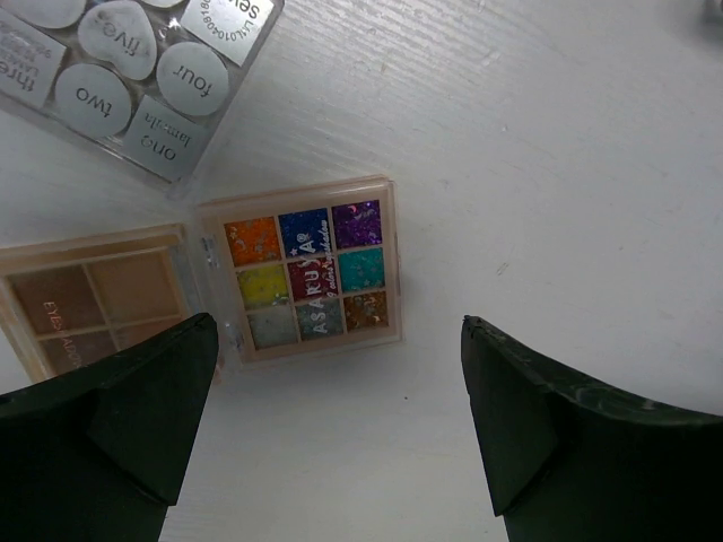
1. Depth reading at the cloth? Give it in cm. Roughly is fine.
The camera can't see the cloth from here.
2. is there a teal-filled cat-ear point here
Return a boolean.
false
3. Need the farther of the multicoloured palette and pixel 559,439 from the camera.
The multicoloured palette is farther.
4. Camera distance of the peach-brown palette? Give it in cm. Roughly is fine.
Roughly 16 cm.
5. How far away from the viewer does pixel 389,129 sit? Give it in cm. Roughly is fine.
The camera is 16 cm from pixel 389,129.
